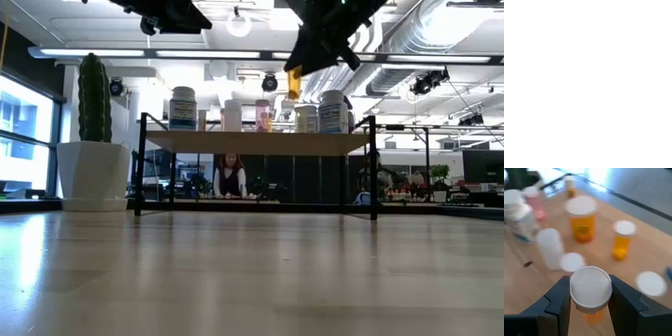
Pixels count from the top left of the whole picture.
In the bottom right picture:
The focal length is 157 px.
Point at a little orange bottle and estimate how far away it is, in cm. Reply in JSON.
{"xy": [590, 290], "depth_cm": 9.2}
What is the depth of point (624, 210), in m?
1.802
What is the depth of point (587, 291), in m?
0.092
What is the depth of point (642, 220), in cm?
167.0
